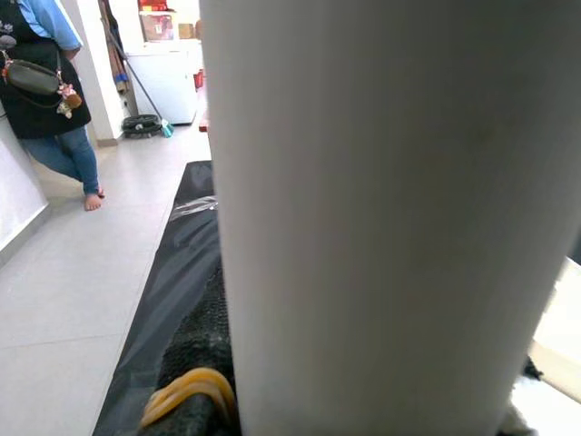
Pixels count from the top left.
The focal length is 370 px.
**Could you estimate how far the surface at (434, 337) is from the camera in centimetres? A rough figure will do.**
approx. 5 cm

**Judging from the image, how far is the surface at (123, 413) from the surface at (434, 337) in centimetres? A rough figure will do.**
approx. 32 cm

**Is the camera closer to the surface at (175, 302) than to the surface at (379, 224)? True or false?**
false

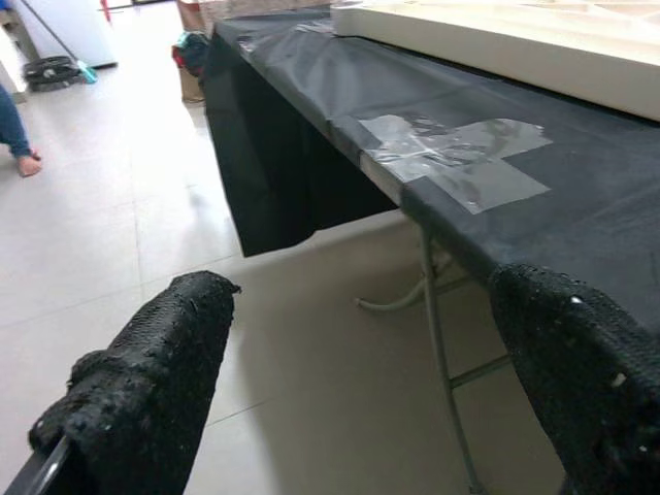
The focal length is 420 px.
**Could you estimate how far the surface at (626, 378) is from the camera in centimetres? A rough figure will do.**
approx. 6 cm

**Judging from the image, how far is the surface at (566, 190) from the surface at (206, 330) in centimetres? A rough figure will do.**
approx. 22 cm

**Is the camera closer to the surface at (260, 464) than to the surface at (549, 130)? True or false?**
false

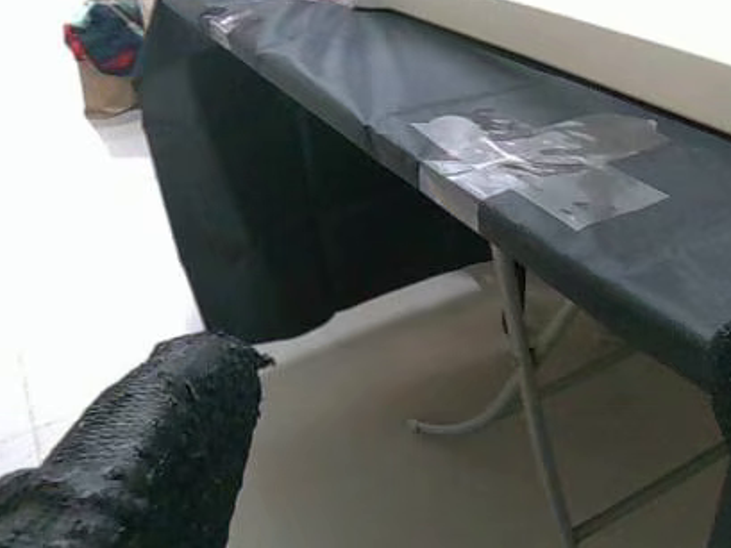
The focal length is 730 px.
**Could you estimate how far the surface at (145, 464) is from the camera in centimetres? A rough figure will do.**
approx. 7 cm

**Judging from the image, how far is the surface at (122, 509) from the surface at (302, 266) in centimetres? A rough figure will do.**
approx. 100 cm

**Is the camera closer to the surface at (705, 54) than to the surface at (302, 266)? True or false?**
true

